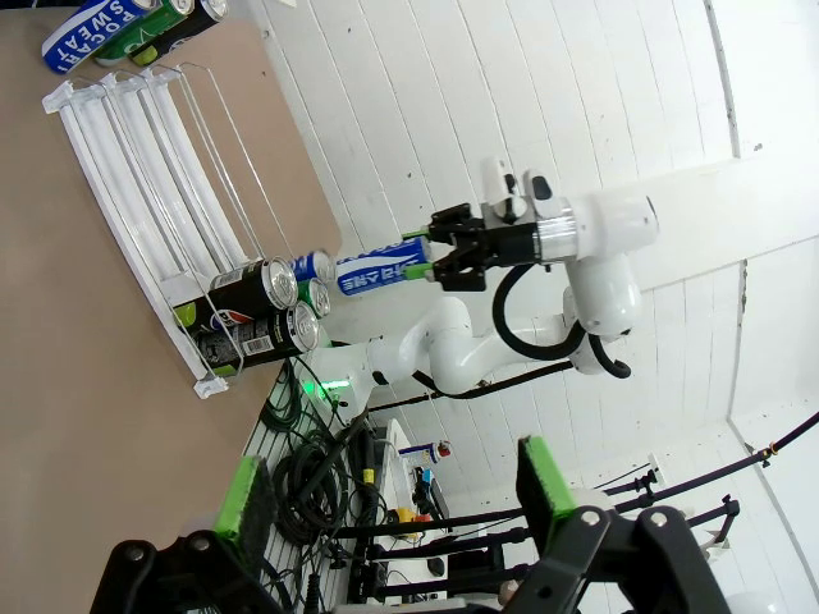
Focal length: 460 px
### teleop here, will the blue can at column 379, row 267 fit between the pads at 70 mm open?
yes

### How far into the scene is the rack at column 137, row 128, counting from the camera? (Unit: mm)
461 mm

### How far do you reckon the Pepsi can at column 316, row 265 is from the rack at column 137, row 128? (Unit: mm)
294 mm

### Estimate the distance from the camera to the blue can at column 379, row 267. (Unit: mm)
612 mm

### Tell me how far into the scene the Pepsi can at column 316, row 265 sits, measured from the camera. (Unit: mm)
597 mm

